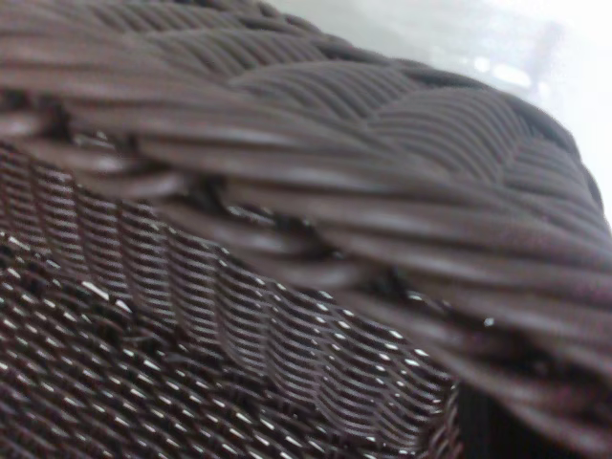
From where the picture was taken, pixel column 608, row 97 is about 207 millimetres away.
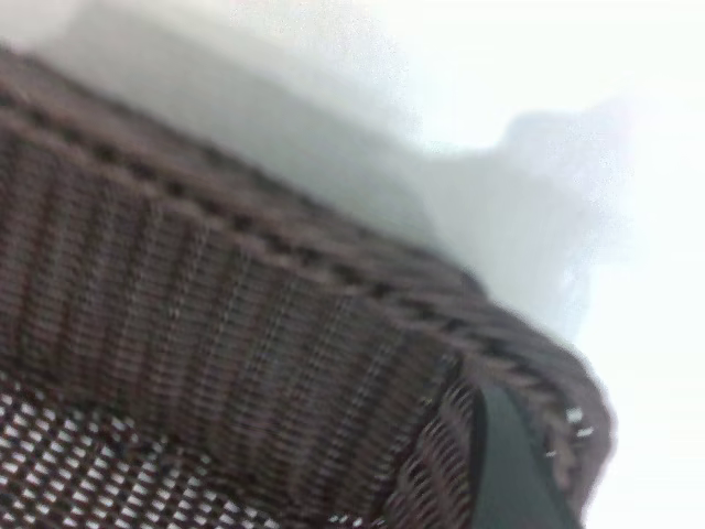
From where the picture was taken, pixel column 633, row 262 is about 268 millimetres away.
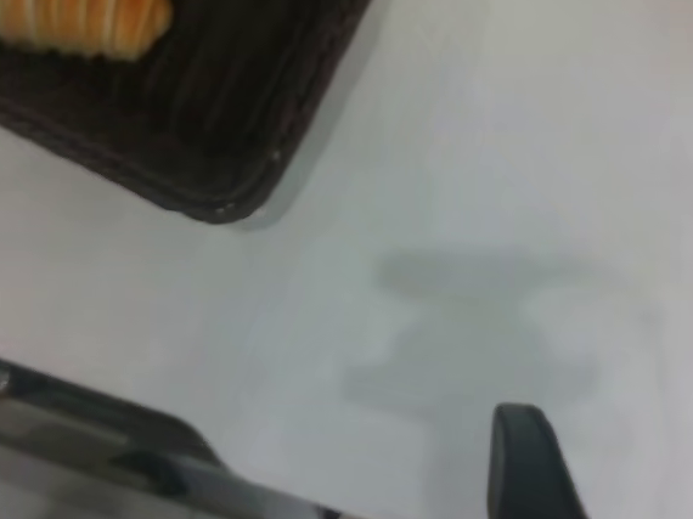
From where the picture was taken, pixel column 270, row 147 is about 397 millimetres away.
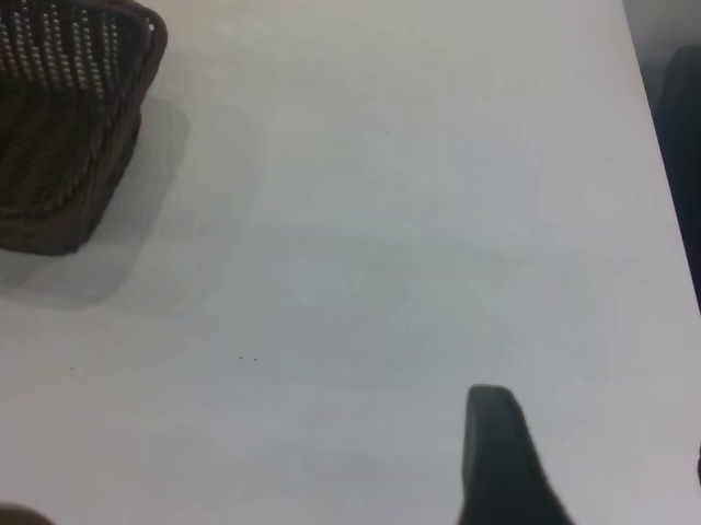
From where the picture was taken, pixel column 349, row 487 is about 419 millimetres away.
